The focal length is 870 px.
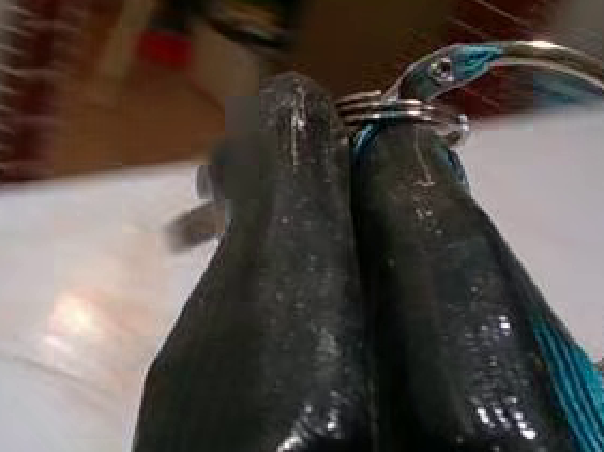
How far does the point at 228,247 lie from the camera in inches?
2.92

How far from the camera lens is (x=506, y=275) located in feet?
0.229

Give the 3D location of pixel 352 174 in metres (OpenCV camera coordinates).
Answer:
(0.005, -0.005, 0.085)

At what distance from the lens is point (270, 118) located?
3.50 inches

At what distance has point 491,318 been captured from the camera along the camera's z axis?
64mm

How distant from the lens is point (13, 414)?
0.239 metres

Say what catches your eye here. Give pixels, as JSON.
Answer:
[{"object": "key ring", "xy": [581, 206]}]

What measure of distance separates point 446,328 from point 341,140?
0.101 ft

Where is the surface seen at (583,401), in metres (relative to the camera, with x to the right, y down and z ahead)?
(0.020, 0.012, 0.064)

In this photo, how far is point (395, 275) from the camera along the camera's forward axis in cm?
6.8

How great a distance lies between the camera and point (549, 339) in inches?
2.58

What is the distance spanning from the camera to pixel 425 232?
7.3cm
